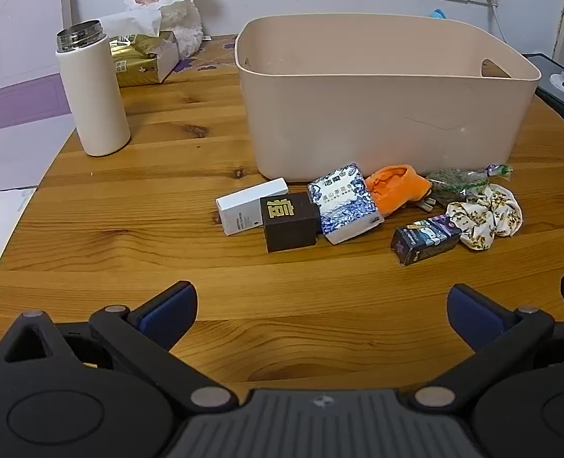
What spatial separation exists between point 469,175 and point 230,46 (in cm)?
53.1

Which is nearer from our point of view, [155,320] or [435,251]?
[155,320]

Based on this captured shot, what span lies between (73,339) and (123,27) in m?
0.591

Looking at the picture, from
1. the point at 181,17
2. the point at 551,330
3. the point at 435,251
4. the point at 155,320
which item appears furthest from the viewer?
the point at 181,17

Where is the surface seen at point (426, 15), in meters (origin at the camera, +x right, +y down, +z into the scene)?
(0.311, -0.467, 0.701)

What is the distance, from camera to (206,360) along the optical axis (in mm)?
239

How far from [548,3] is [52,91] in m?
1.178

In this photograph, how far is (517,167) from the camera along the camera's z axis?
0.366 m

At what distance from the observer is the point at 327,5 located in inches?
27.03

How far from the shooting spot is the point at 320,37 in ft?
1.398

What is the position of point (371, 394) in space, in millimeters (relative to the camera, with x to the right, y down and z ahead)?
(15, 30, 63)

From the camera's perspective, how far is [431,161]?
13.10 inches

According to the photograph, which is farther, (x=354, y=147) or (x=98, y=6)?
(x=98, y=6)

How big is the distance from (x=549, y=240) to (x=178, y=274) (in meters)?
0.324

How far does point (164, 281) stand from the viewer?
0.940 ft

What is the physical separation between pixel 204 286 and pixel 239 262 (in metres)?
0.034

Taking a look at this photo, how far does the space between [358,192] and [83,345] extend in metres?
0.247

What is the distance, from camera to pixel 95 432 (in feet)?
0.167

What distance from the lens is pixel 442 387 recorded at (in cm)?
6.2

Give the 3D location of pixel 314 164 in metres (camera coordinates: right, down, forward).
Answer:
(0.028, -0.057, 0.333)

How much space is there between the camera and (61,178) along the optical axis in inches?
15.40

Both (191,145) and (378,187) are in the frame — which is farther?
(191,145)

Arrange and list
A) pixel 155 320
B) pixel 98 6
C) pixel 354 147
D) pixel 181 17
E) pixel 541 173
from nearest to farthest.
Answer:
pixel 155 320
pixel 354 147
pixel 541 173
pixel 181 17
pixel 98 6
